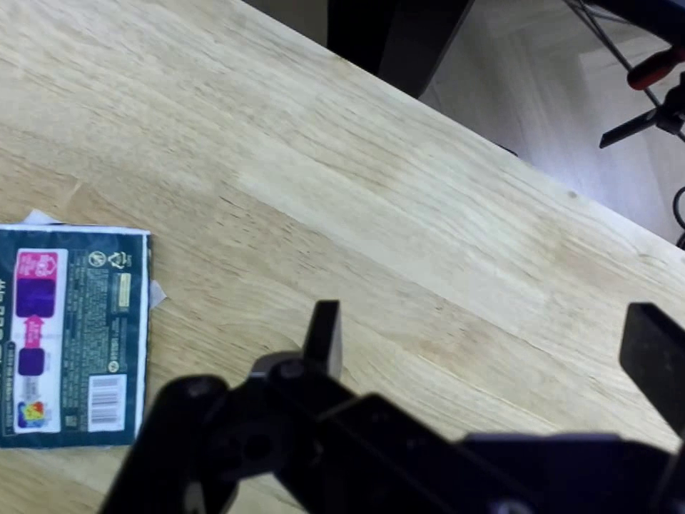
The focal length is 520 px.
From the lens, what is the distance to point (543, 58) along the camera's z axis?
3.868 ft

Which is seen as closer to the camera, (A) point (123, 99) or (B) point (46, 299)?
(B) point (46, 299)

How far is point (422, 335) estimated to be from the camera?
1.425 feet

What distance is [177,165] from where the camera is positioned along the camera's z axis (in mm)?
432

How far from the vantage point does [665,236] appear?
3.882ft

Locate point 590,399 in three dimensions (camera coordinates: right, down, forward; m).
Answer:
(0.215, 0.124, 0.438)

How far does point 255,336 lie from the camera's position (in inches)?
16.86

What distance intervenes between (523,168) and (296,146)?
0.195m

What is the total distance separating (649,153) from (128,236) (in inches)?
47.31

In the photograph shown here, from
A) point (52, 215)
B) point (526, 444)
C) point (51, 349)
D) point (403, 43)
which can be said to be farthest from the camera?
point (403, 43)

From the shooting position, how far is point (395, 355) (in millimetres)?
433

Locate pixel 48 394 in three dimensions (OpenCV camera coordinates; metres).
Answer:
(-0.207, 0.098, 0.390)

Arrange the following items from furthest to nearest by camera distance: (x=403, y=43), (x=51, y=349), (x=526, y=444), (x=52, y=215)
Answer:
(x=403, y=43) → (x=52, y=215) → (x=51, y=349) → (x=526, y=444)

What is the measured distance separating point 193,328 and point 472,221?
0.245m

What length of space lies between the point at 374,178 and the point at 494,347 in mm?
176

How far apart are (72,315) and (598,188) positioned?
1132mm

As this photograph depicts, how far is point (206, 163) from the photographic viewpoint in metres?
0.433

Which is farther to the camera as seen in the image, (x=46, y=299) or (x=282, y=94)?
(x=282, y=94)

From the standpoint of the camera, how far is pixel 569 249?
0.443 m

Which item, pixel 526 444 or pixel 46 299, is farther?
pixel 46 299

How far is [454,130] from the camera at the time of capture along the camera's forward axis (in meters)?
0.443

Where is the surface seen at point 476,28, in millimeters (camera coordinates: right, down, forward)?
(305, -520, 1174)

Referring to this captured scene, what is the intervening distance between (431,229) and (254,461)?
1.125ft
